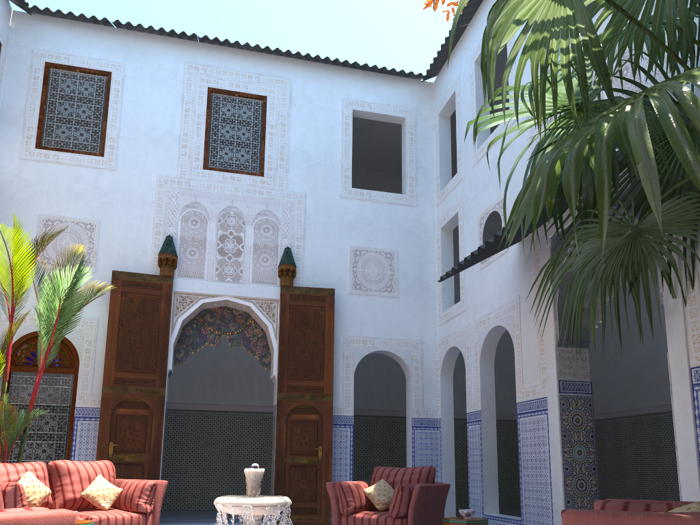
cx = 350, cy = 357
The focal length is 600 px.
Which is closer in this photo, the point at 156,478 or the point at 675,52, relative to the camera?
the point at 675,52

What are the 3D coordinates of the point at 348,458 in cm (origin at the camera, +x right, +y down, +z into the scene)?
(-1, 105, 620)

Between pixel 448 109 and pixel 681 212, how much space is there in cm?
460

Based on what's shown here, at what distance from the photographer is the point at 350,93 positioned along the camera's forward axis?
6.97 meters

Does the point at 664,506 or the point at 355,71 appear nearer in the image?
the point at 664,506

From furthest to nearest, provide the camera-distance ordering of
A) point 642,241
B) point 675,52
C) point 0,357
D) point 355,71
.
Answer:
point 355,71 → point 0,357 → point 642,241 → point 675,52

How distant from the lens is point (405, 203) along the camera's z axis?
22.6 feet

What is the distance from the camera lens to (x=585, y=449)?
430 centimetres

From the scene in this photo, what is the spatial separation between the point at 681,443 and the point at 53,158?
604cm

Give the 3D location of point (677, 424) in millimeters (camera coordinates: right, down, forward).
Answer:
(1762, 365, 3225)

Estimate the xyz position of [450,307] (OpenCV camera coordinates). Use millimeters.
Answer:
(1070, -522, 6354)

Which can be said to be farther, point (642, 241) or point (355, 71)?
point (355, 71)

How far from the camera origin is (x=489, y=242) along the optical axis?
13.1 ft

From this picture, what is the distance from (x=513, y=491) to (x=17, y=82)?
813cm

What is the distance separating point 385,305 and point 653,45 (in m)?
4.21

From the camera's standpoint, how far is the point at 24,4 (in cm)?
609

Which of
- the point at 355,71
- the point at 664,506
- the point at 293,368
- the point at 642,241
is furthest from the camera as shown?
the point at 355,71

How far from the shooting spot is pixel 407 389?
6651 millimetres

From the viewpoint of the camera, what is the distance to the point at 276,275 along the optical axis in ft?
20.9

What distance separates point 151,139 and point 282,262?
1893mm

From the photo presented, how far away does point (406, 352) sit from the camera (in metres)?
6.56

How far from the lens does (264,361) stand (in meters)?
6.45

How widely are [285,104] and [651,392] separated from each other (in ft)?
19.3
